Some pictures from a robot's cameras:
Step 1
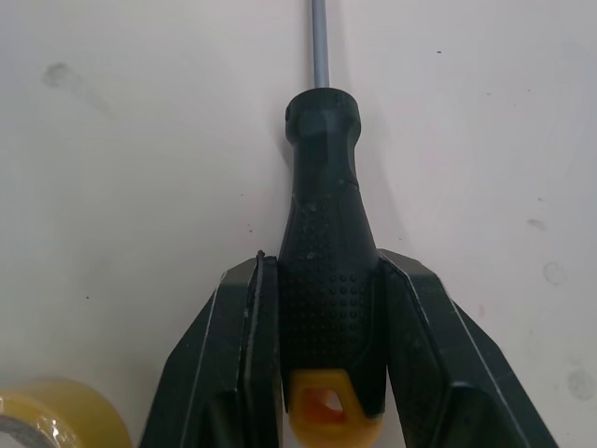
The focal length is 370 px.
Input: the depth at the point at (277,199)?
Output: ~10.3 cm
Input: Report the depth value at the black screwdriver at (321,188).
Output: ~8.7 cm
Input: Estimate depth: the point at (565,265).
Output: ~10.0 cm
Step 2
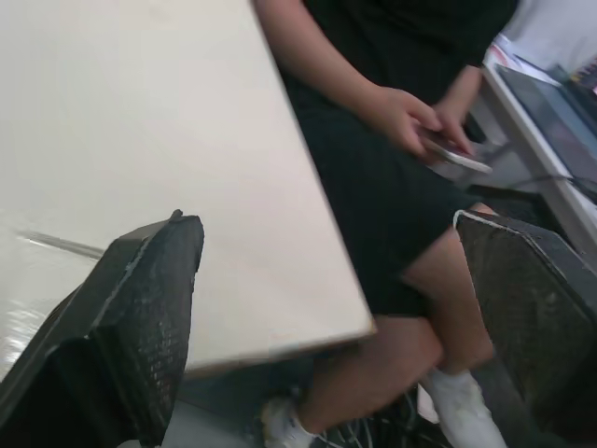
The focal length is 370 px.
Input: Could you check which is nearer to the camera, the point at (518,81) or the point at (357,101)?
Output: the point at (357,101)
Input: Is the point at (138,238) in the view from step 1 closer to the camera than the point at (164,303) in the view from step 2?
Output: nope
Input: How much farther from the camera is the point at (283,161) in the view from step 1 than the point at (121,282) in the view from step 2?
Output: 4.4 cm
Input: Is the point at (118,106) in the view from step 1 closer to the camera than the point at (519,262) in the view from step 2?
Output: nope
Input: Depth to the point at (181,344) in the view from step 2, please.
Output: ~8.2 cm
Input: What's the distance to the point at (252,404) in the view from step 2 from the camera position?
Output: ~85.0 cm
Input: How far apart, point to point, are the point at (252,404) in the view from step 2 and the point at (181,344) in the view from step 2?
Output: ~86.6 cm
